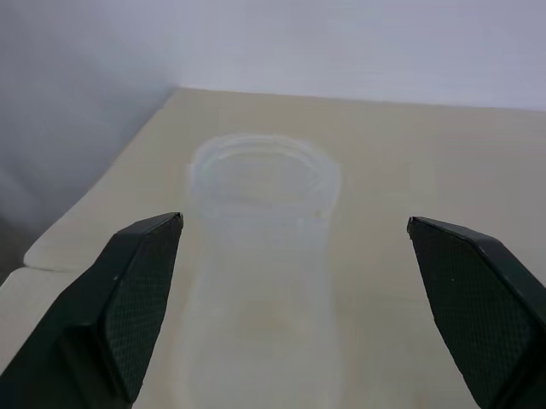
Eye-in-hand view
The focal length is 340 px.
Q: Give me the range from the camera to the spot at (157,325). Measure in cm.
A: Approx. 8.0 cm
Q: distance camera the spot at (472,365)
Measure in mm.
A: Approx. 71 mm
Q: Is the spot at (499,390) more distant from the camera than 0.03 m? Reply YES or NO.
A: YES
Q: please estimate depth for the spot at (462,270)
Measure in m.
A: Approx. 0.074 m
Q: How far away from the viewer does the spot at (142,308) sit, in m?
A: Approx. 0.071 m
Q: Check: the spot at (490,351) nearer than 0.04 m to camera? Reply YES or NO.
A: NO
